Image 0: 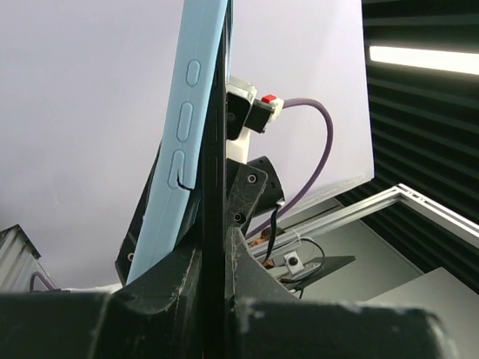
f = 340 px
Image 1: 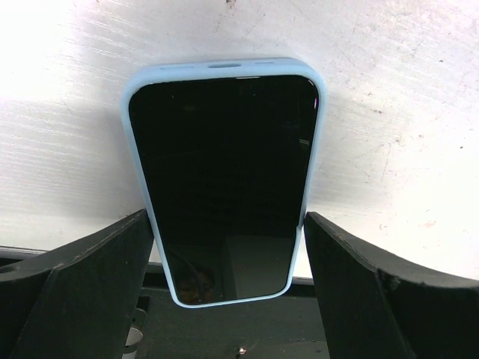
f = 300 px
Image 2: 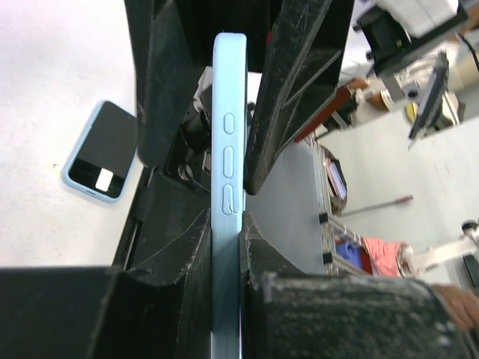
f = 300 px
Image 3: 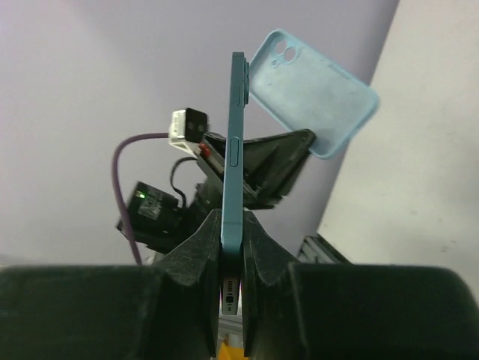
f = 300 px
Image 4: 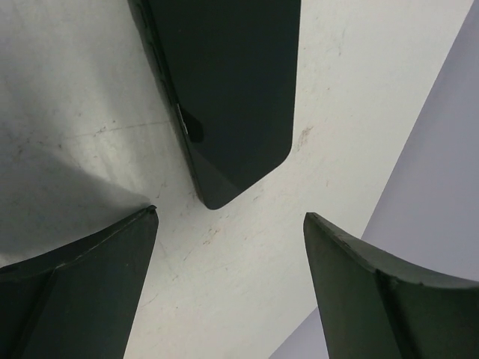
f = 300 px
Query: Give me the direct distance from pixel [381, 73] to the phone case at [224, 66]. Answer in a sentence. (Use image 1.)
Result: As the crow flies, pixel [381, 73] to the phone case at [224, 66] is 2.5 in.
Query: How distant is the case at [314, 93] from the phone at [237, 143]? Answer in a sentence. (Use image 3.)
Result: The straight-line distance between the phone at [237, 143] and the case at [314, 93] is 6.8 in.
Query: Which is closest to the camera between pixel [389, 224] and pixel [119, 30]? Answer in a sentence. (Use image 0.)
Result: Between pixel [389, 224] and pixel [119, 30], the one more in the foreground is pixel [119, 30].
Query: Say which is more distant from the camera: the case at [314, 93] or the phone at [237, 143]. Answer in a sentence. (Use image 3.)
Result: Comparing the phone at [237, 143] and the case at [314, 93], the more distant object is the case.
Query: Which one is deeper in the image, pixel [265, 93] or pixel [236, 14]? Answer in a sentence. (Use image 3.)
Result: Of pixel [236, 14] and pixel [265, 93], the camera is farther from pixel [236, 14].
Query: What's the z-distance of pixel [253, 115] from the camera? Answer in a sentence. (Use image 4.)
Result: The distance between the camera and pixel [253, 115] comes out to 6.4 in.
